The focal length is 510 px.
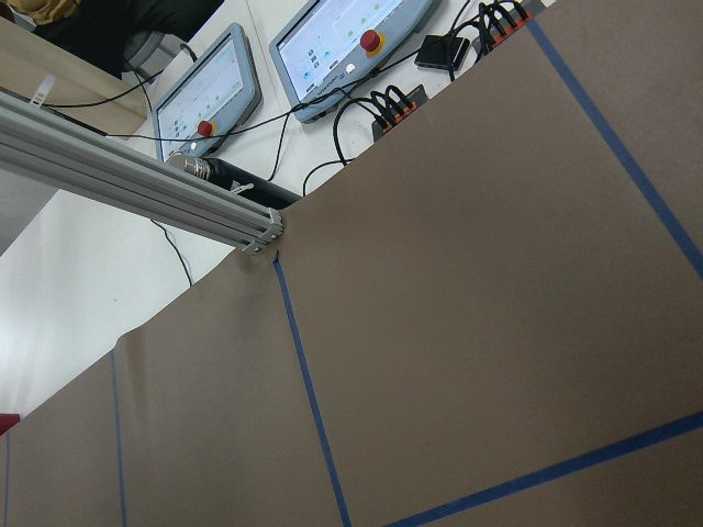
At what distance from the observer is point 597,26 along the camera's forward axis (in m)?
0.48

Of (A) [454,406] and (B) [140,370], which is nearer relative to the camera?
(A) [454,406]

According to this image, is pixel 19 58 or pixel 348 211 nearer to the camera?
pixel 348 211

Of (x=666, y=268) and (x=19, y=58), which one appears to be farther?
(x=19, y=58)

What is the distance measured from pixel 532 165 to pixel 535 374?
0.646ft

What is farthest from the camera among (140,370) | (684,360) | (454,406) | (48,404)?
(48,404)

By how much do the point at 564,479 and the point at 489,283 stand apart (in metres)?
0.18

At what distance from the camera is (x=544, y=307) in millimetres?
449

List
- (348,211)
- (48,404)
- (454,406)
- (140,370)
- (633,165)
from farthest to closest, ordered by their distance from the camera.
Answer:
(48,404) → (140,370) → (348,211) → (454,406) → (633,165)

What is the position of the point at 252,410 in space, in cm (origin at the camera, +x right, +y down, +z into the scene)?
(-12.6, 18.6, 63.5)

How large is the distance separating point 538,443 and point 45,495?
88.1cm

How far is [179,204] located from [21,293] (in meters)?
1.15

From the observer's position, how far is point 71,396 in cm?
91.4

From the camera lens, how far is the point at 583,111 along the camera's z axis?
468 millimetres

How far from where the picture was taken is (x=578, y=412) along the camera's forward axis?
0.41 meters

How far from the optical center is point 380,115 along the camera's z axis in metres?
0.70

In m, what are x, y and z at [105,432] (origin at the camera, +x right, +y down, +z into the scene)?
(-0.400, 0.276, 0.822)

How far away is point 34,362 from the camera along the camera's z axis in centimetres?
127.5

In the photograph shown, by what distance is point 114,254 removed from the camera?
1.16 meters

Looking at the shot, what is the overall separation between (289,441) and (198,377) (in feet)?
0.64

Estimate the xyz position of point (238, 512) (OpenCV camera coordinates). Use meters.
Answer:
(-0.137, 0.301, 0.610)

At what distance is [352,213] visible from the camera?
2.000ft

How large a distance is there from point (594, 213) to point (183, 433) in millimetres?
587
